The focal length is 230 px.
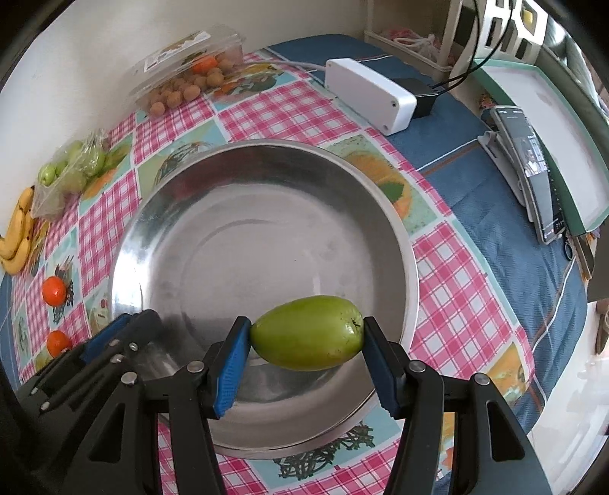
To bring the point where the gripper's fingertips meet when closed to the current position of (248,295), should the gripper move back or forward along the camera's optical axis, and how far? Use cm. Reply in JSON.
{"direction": "forward", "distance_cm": 3.7}

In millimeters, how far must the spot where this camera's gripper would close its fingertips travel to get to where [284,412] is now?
65

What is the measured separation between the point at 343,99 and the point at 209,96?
187 mm

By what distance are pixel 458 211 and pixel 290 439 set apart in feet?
0.728

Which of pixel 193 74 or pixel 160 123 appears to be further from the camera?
pixel 160 123

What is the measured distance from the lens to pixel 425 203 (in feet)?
0.585

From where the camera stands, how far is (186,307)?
167 millimetres

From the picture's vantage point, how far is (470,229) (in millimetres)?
170

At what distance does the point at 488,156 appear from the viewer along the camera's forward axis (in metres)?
0.195

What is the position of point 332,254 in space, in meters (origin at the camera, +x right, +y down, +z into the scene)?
(0.021, -0.005, 0.167)

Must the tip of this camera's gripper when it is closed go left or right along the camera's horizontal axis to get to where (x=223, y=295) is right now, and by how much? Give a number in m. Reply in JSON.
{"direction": "left", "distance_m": 0.062}

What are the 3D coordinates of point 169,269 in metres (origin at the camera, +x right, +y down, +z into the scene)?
(-0.112, 0.007, 0.174)

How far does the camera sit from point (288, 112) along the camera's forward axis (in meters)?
0.222

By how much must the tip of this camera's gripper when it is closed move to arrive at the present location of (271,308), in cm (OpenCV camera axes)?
(-2.4, -0.3, 3.4)

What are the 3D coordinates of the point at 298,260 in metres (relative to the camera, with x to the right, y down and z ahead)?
(-0.004, -0.001, 0.170)

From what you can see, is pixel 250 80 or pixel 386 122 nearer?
pixel 386 122

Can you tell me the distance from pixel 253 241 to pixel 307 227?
0.042 meters

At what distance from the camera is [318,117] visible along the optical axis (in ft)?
0.713

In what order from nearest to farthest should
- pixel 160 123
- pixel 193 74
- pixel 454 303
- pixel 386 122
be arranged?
pixel 454 303
pixel 386 122
pixel 193 74
pixel 160 123

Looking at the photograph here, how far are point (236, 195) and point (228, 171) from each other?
22 mm

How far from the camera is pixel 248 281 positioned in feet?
0.554

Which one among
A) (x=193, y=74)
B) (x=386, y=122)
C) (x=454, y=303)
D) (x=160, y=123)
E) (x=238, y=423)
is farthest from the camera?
(x=160, y=123)

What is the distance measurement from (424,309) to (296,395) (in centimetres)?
11.0

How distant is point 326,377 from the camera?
14.0 cm

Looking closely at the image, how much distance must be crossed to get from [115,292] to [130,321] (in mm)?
52

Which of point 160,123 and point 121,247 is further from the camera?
point 160,123

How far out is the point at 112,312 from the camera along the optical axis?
5.55 inches
